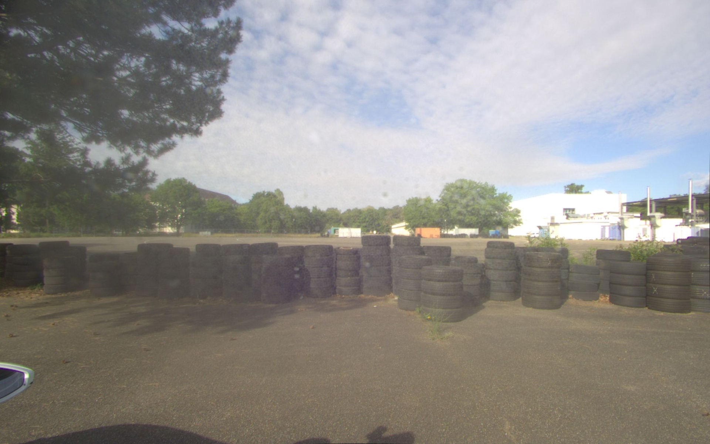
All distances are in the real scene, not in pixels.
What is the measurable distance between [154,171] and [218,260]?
16.8 feet

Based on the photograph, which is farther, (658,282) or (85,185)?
(85,185)

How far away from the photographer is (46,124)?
5.36 meters

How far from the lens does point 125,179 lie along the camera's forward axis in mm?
11358

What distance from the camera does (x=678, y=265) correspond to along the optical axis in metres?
6.91

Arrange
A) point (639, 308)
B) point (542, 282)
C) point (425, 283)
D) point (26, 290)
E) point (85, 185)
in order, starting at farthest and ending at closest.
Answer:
1. point (85, 185)
2. point (26, 290)
3. point (639, 308)
4. point (542, 282)
5. point (425, 283)

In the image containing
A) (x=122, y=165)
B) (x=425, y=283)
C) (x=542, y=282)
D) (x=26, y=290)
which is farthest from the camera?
(x=122, y=165)

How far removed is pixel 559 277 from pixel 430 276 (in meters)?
2.83

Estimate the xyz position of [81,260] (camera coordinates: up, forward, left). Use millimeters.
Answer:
(-806, 9611, 7239)

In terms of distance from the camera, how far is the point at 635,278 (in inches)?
290

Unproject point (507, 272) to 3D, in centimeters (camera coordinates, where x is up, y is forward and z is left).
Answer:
(-87, 753, -315)

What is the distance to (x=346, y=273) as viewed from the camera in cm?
811

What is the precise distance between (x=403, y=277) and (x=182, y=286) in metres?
4.95

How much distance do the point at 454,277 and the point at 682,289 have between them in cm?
479

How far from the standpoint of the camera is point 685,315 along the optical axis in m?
6.74

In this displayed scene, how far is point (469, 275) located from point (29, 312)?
8.03m

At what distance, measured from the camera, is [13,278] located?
10.4 metres

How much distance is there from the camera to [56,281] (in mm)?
8484

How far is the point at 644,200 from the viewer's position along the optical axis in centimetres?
6401

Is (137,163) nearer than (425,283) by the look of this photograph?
No

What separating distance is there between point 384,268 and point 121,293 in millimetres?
6178

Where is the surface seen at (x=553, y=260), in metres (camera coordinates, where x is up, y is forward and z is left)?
(-0.57, 6.77, -3.69)

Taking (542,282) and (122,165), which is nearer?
(542,282)
